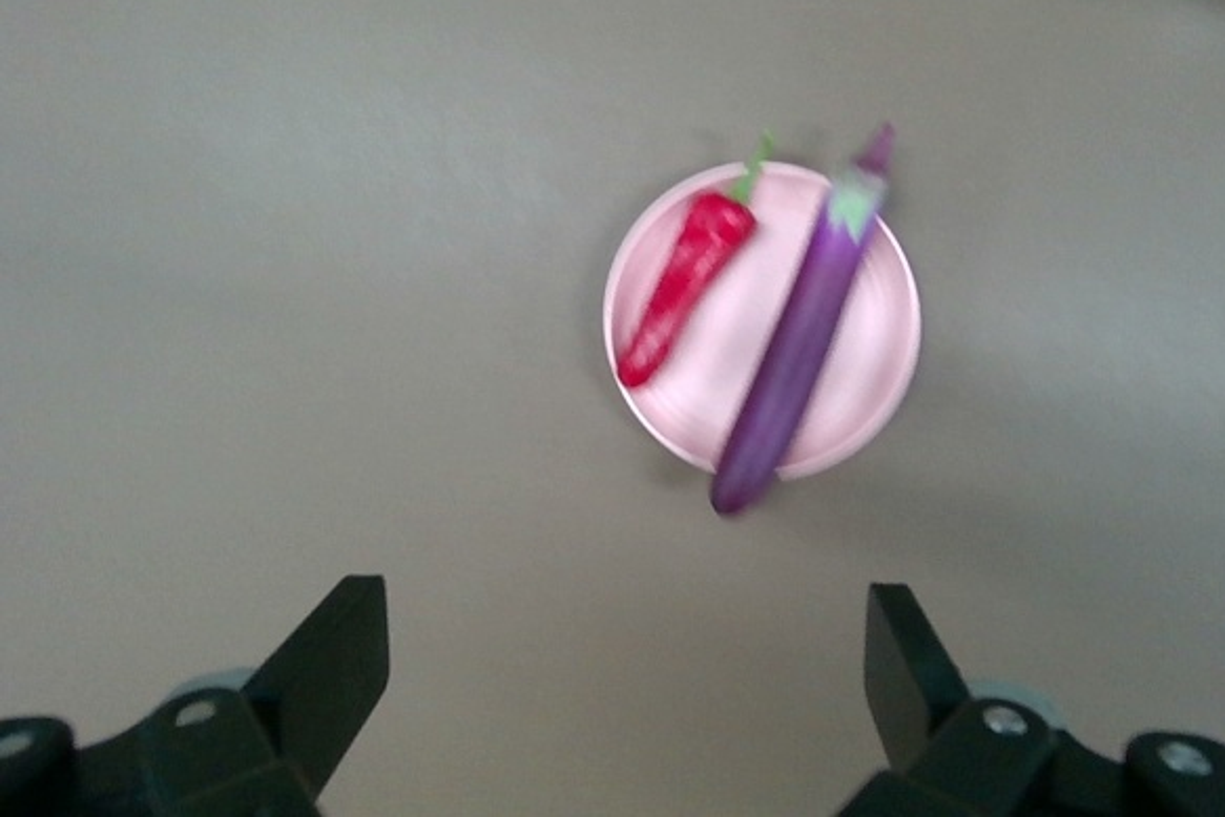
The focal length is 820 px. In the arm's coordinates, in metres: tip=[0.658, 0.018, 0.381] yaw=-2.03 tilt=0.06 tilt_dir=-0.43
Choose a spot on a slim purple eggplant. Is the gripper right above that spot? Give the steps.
Slim purple eggplant: at (767, 423)
Where the gripper would land: (666, 401)
Gap right in the picture: about 0.063 m
Gap up in the picture: about -0.009 m
Picture right, in the arm's axes = (cos(yaw), sin(yaw)) = (cos(-2.03), sin(-2.03)) = (-0.443, -0.896)
Picture up, in the arm's axes = (-sin(yaw), cos(yaw)) = (0.896, -0.443)
Move = gap right * picture right + gap up * picture up = 0.063 * (-0.443, -0.896) + (-0.009) * (0.896, -0.443) = (-0.036, -0.052) m
New position = tip + move = (0.658, 0.018) + (-0.036, -0.052) = (0.622, -0.034) m
Length of the move = sqrt((-0.036)^2 + (-0.052)^2) = 0.063 m
Lined up (within 0.02 m)? 0.063 >= 0.02, so no
